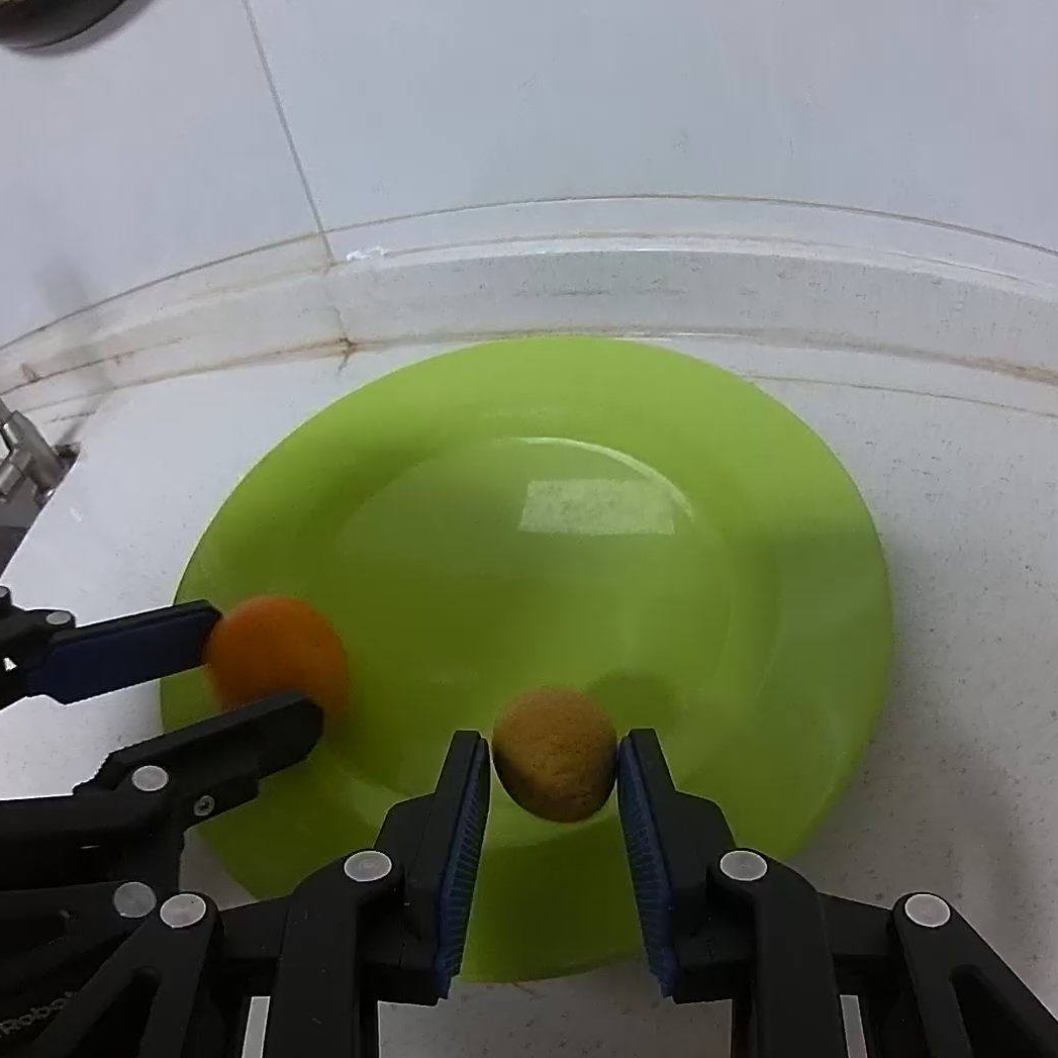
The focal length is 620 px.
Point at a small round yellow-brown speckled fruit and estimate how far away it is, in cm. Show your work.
Position in the image: (552, 736)
Edges: (547, 819), (558, 688)
Size in pixels = √((558 − 547)² + (819 − 688)²) = 131 px
Physical size ≈ 2.5 cm
Distance = focal length × physical size ÷ size in pixels = 620 × 2.5 ÷ 131 = 11.8 cm
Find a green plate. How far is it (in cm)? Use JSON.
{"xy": [602, 517], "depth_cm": 19.6}
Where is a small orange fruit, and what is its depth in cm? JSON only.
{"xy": [271, 645], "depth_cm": 14.8}
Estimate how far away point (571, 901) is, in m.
0.121
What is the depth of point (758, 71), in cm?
16.6
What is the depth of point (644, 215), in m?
0.230
